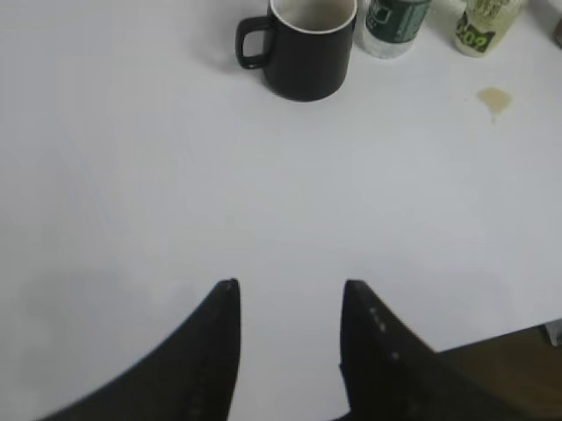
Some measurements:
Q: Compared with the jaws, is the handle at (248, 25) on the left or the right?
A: Left
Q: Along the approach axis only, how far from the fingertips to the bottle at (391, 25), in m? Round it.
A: About 0.38 meters
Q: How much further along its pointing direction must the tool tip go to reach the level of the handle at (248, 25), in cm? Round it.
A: About 33 centimeters
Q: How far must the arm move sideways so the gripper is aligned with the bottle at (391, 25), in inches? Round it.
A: Right 4 inches
